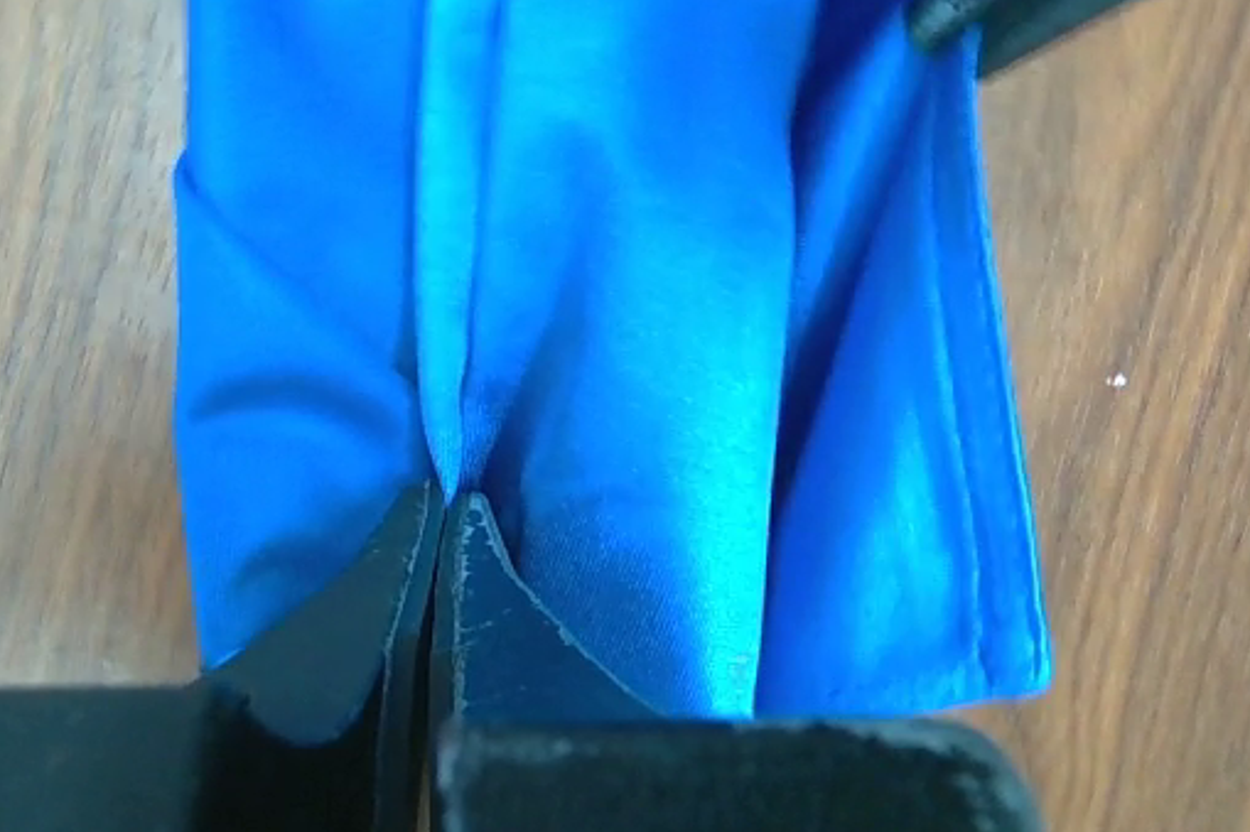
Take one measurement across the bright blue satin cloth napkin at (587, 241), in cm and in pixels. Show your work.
Real size: about 11.1 cm
Edges: (178, 241), (988, 241)
Size in the image = 988 - 178 = 810 px
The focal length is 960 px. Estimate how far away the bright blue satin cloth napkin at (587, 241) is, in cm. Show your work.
Depth = focal length * real size / size in the image = 960 * 11.1 / 810 = 13.2 cm
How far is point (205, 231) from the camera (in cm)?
14.1
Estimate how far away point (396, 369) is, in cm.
14.3
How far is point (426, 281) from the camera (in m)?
0.142
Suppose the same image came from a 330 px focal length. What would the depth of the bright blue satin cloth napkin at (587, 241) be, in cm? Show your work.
Depth = focal length * real size / size in the image = 330 * 11.1 / 810 = 4.5 cm
